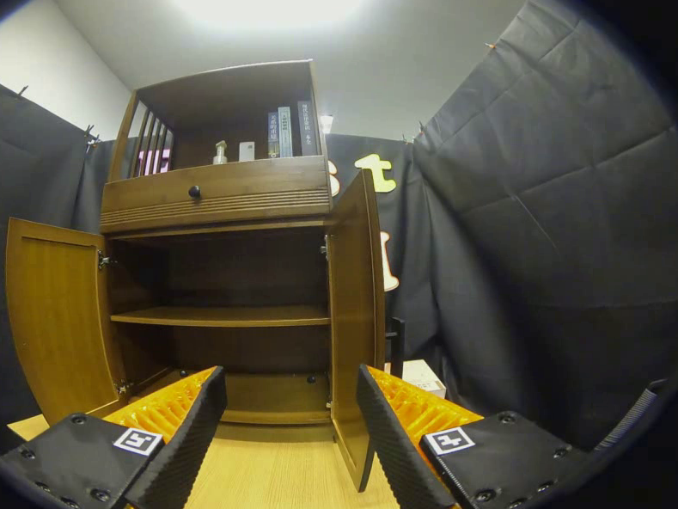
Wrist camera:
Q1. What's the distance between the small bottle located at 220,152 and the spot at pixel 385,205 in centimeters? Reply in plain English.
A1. Between the small bottle located at 220,152 and the spot at pixel 385,205, the distance is 87.4 centimetres.

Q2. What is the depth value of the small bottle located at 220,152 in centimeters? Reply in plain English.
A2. The scene depth at the small bottle located at 220,152 is 74.4 centimetres.

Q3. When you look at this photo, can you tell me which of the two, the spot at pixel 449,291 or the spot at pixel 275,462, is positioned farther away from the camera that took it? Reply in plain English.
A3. Of the pair the spot at pixel 449,291 and the spot at pixel 275,462, the one farther out is the spot at pixel 449,291.

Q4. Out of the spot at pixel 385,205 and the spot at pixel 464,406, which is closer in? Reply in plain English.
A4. Measured from the camera, the closer of the spot at pixel 385,205 and the spot at pixel 464,406 is the spot at pixel 464,406.

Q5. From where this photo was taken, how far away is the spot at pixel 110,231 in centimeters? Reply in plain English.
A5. The depth of the spot at pixel 110,231 is 46.7 centimetres.

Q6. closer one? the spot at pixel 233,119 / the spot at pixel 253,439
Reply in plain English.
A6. Comparing the spot at pixel 233,119 and the spot at pixel 253,439, the smaller distance from the camera belongs to the spot at pixel 253,439.

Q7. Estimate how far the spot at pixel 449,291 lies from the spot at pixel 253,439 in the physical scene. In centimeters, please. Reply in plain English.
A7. The Euclidean distance from the spot at pixel 253,439 to the spot at pixel 449,291 measures 96.5 centimetres.

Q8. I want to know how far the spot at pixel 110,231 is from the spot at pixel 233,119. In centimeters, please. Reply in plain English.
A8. A string stretched from the spot at pixel 110,231 to the spot at pixel 233,119 would measure 62.3 centimetres.

